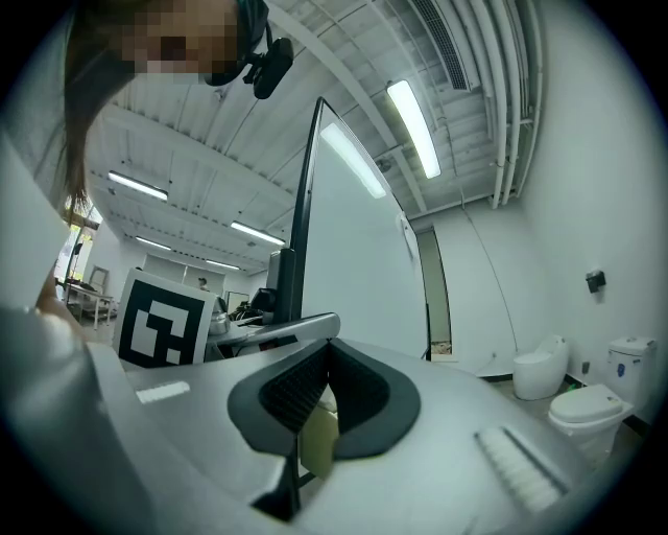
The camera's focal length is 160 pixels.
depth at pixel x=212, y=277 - 4.62 m
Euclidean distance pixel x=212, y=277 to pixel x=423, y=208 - 6.18 m
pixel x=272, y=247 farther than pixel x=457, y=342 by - 2.12 m
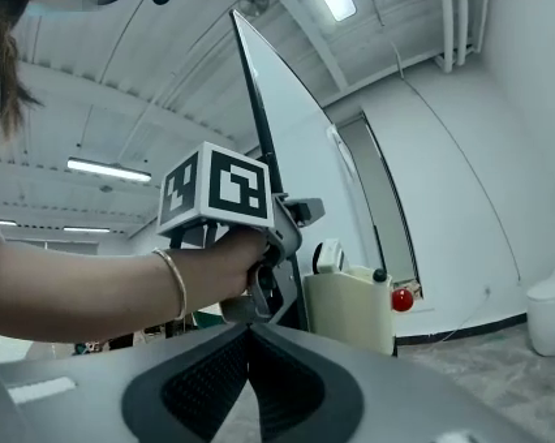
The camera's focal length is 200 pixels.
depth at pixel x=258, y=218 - 0.15 m
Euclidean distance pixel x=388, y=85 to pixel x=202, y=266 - 2.51 m
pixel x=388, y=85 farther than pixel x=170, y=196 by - 1.60 m
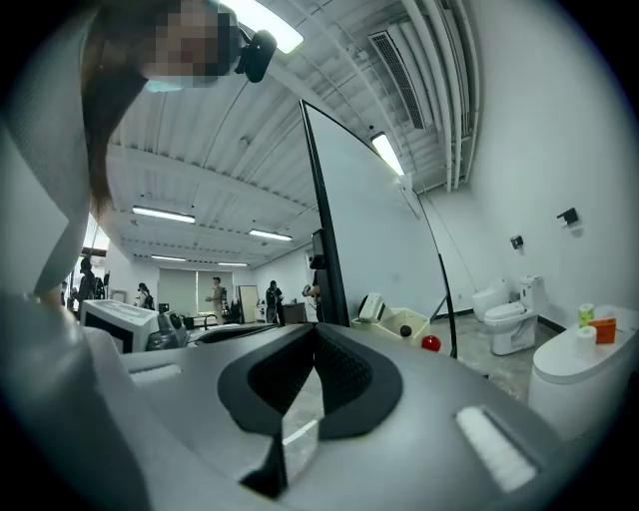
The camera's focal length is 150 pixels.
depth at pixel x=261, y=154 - 1.65 m
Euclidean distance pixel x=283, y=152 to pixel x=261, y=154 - 0.28 m
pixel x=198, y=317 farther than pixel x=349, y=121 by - 3.00 m
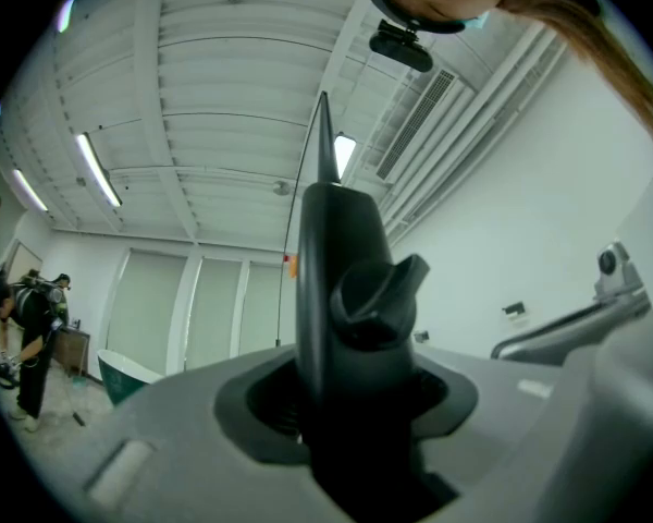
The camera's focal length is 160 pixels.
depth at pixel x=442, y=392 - 0.06 m
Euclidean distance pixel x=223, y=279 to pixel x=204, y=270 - 0.38 m
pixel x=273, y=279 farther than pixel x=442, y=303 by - 1.20 m
